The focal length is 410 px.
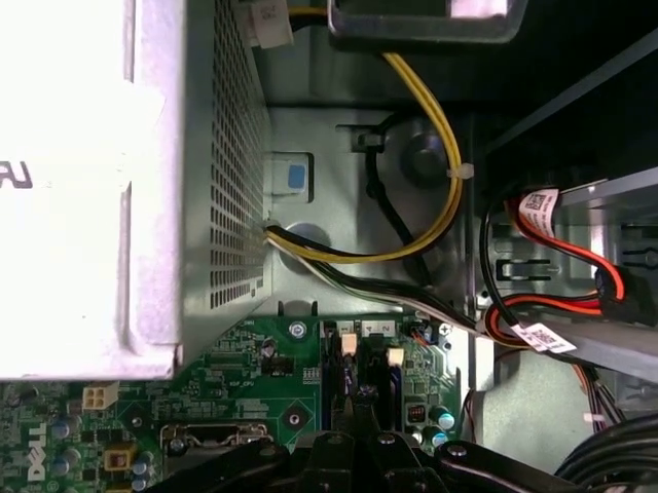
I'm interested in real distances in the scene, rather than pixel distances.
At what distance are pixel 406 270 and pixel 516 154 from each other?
7.6 centimetres

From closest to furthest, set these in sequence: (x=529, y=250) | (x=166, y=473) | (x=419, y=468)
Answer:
(x=419, y=468)
(x=166, y=473)
(x=529, y=250)

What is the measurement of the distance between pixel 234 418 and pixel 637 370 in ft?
0.54

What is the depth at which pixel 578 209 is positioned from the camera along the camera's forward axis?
0.16 meters

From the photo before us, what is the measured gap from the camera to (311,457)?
93mm

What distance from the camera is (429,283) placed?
21.1 centimetres

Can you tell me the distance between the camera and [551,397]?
22.3cm

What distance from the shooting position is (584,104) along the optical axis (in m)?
0.14

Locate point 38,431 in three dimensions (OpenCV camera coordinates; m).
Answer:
(-0.138, 0.086, 0.192)

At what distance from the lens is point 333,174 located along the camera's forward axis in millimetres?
216

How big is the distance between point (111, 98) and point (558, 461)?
26.7 centimetres

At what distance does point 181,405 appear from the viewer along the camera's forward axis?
19.6cm

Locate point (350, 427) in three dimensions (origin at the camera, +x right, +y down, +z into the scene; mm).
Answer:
(7, 53, 122)

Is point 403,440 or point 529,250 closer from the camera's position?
point 403,440

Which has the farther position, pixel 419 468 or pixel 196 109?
pixel 419 468

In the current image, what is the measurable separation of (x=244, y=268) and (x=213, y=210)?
0.144ft

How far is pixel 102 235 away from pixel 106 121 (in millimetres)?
17

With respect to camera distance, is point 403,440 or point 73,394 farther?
point 73,394

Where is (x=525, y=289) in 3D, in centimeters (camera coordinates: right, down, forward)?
(10.3, 1.9, 21.2)

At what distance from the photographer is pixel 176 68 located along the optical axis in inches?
2.33

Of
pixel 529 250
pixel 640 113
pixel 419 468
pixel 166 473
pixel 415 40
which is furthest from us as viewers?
pixel 529 250

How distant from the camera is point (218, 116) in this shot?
84mm

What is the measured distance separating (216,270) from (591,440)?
16.4 centimetres
